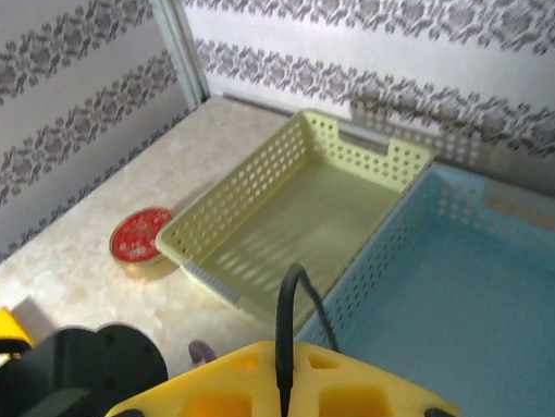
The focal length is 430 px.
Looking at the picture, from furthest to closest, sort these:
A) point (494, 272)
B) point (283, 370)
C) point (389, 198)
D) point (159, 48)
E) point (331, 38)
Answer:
point (159, 48)
point (331, 38)
point (389, 198)
point (494, 272)
point (283, 370)

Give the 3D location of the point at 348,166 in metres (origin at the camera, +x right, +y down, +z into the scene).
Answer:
(0.104, -0.062, 0.624)

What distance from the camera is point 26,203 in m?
0.706

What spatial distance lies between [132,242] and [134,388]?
0.349 meters

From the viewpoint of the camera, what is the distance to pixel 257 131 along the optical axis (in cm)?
74.9

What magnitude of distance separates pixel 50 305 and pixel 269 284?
296 millimetres

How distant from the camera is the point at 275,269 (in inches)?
21.10

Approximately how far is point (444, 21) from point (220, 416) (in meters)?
0.546

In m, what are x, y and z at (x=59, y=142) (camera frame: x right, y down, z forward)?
(-0.367, -0.112, 0.714)

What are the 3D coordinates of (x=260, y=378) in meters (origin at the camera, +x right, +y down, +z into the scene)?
(-0.003, 0.029, 0.074)

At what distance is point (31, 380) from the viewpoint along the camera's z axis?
21.9cm

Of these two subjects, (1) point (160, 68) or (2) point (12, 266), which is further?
(1) point (160, 68)

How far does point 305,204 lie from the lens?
0.603 metres

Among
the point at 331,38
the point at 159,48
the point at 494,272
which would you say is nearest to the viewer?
the point at 494,272

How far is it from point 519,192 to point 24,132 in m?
0.694

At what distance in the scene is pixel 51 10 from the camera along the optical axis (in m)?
0.632

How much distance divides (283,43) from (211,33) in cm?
16.6

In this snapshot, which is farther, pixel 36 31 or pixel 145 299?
pixel 36 31

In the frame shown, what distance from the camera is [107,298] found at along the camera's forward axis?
55.5 centimetres

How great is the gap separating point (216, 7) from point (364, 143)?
366 millimetres

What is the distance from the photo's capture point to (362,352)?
1.456ft

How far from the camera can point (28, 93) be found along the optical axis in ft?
2.126

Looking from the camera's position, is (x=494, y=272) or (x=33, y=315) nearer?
(x=494, y=272)
